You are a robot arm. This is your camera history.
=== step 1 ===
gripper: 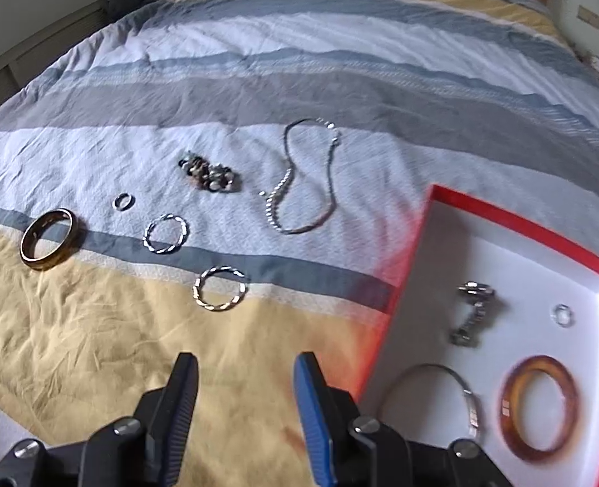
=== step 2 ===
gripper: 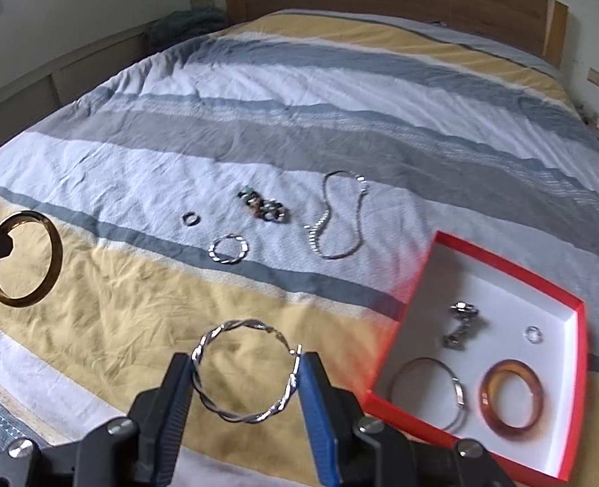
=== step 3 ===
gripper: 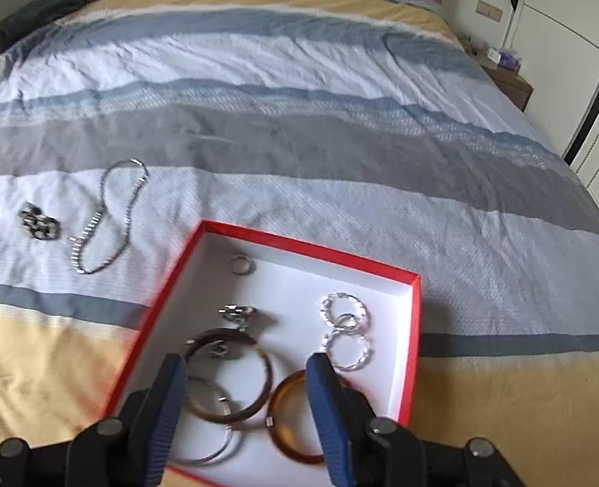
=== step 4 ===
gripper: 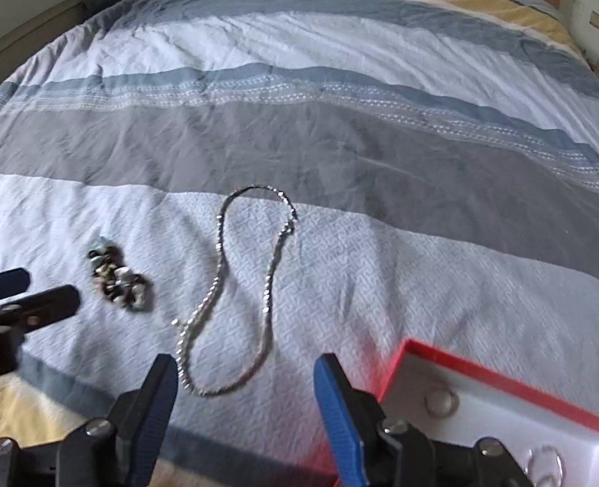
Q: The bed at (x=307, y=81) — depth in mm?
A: 402
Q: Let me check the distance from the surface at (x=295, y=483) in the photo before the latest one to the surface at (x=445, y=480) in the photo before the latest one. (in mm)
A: 184
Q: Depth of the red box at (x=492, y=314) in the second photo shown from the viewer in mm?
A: 316
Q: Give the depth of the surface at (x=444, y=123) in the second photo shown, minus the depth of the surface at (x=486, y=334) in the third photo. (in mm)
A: 356
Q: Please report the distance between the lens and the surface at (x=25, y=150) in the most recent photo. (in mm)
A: 358
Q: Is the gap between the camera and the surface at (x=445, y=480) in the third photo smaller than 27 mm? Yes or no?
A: no
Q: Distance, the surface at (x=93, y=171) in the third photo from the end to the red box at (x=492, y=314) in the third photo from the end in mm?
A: 597
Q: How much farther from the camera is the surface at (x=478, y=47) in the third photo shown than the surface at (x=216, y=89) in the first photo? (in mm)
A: 1043
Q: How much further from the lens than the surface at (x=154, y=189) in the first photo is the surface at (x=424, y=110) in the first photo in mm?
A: 81
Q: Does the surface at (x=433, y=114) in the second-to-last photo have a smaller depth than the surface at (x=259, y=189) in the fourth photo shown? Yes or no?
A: no
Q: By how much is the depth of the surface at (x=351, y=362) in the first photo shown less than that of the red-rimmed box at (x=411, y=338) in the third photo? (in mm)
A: 56
